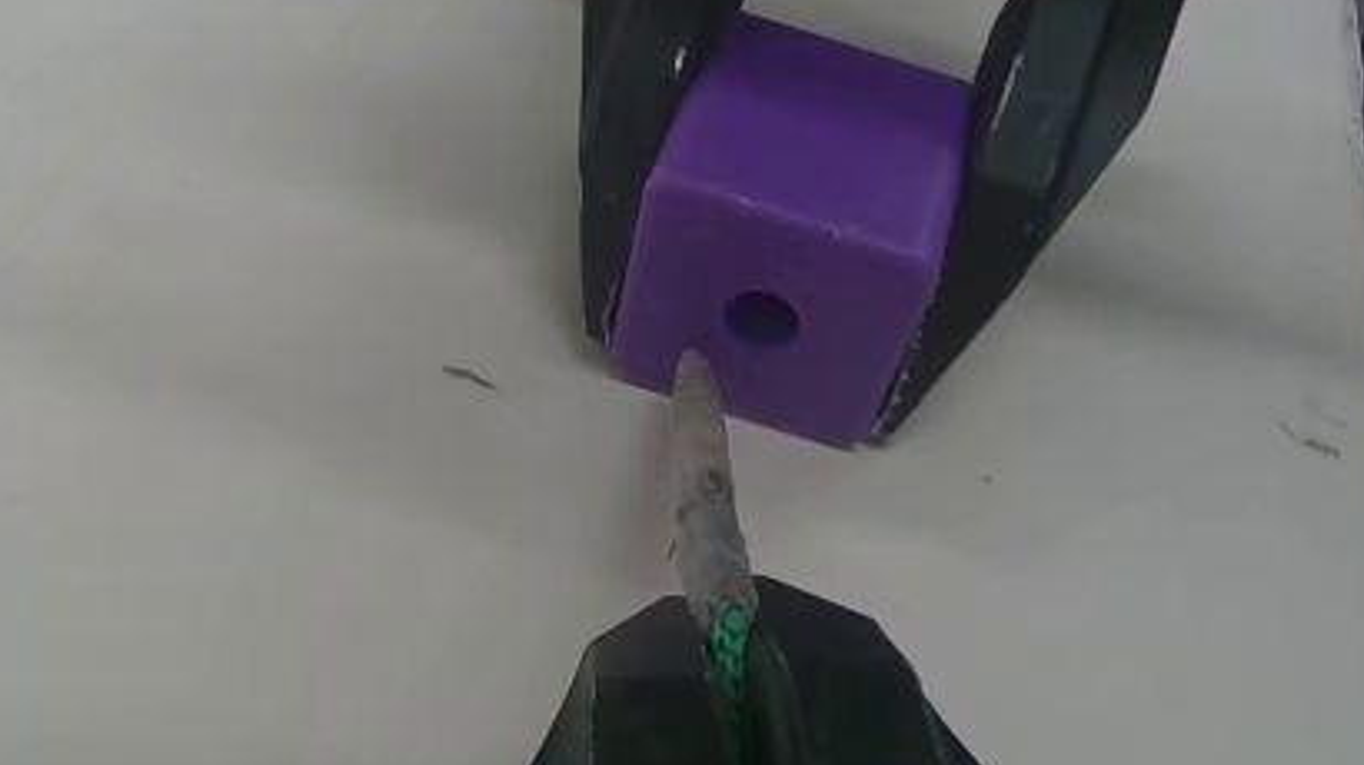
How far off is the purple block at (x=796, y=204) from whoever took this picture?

About 123 mm.

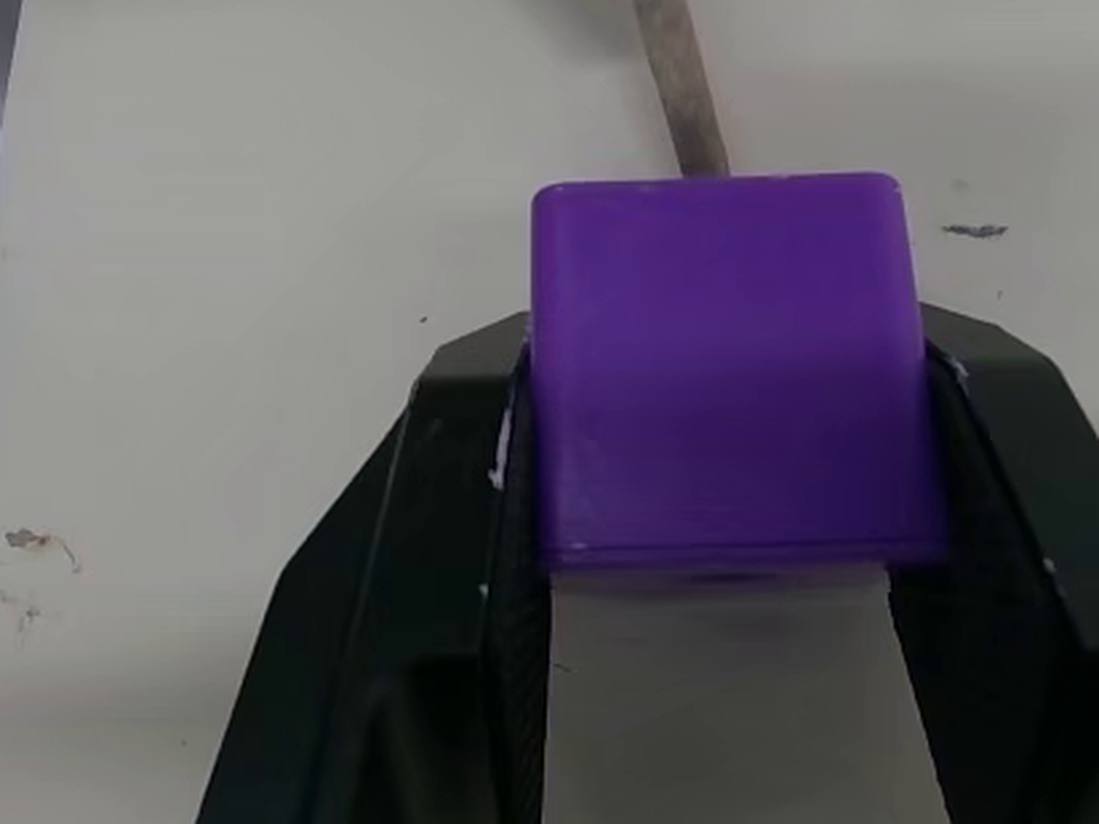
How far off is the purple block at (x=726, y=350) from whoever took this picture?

About 75 mm.

